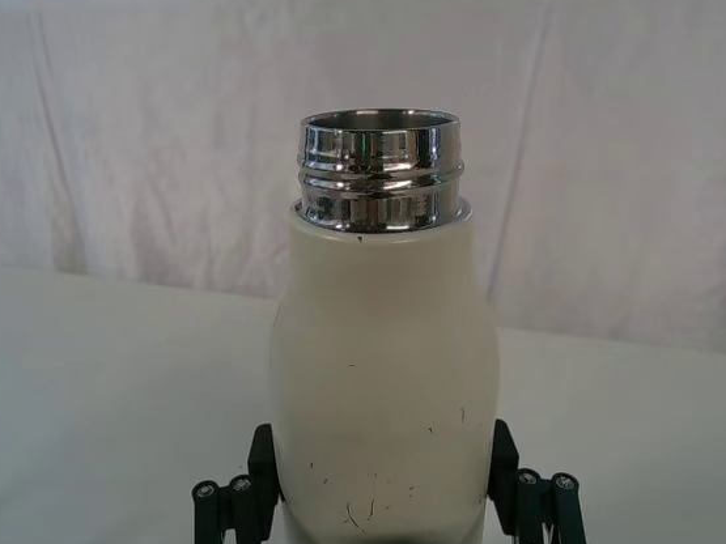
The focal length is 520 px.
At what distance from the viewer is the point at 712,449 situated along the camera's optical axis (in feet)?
1.070

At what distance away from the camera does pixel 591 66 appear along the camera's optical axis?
0.421 metres

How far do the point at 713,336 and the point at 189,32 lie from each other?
591 millimetres

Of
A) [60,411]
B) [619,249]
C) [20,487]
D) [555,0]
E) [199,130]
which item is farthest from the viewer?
[199,130]

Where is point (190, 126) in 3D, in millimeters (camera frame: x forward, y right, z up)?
(558, -188, 159)

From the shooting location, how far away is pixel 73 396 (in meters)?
0.395

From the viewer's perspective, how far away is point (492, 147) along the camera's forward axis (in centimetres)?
46.6

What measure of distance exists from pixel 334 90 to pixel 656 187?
303 millimetres

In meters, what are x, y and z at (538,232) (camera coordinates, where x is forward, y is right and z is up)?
(0.484, 0.165, 0.038)

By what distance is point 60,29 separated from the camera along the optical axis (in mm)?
563

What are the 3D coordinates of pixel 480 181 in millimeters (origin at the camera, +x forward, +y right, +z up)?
(481, 110, 85)

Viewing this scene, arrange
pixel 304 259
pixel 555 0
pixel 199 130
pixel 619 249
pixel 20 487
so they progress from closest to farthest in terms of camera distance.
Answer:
pixel 304 259, pixel 20 487, pixel 555 0, pixel 619 249, pixel 199 130

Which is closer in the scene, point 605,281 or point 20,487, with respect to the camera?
point 20,487

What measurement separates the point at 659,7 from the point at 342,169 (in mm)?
406

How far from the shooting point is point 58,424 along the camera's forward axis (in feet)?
1.200

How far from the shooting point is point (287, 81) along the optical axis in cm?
50.6

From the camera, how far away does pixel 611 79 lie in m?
0.421

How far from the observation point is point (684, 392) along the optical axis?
38.0 cm

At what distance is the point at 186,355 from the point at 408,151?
15.04 inches

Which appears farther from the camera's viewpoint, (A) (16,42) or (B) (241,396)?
(A) (16,42)

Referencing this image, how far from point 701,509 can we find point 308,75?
45.6 centimetres

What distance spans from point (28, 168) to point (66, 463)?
1.557ft
